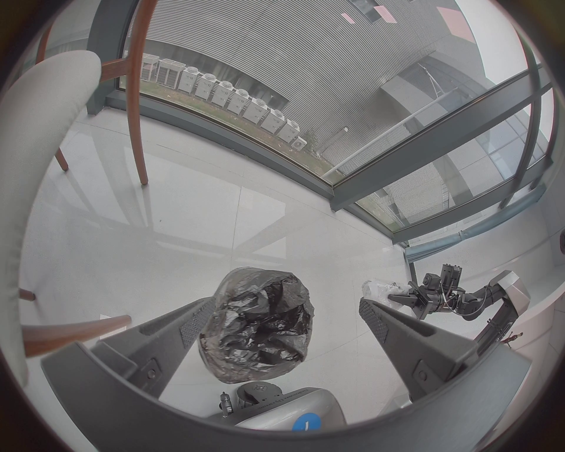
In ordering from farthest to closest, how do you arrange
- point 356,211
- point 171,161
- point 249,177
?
point 356,211
point 249,177
point 171,161

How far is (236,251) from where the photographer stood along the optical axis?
518 mm

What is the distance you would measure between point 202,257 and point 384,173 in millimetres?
901

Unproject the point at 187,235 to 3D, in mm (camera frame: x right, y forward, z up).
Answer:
(-296, 426, -27)

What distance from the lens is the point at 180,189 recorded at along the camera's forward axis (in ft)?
1.494

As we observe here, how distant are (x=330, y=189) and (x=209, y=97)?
0.874 metres

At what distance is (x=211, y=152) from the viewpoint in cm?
59.3

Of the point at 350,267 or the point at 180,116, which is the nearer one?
the point at 180,116

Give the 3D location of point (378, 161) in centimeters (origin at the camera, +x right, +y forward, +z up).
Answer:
(53.1, 71.5, 36.1)

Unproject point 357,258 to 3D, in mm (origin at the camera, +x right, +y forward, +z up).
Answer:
(551, 1031, -228)

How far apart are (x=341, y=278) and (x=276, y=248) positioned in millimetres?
466

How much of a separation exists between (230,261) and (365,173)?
832 millimetres

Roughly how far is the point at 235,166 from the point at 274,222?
317 mm

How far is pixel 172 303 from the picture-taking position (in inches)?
13.19

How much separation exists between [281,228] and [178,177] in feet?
1.551

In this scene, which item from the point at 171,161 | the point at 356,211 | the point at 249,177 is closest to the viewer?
the point at 171,161

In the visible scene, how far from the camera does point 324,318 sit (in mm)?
653

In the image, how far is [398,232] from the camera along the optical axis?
167.3 cm

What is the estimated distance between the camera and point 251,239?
57.5 cm

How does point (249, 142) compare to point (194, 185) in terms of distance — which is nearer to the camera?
point (194, 185)

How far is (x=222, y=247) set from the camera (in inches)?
19.31

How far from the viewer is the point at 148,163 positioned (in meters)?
0.398
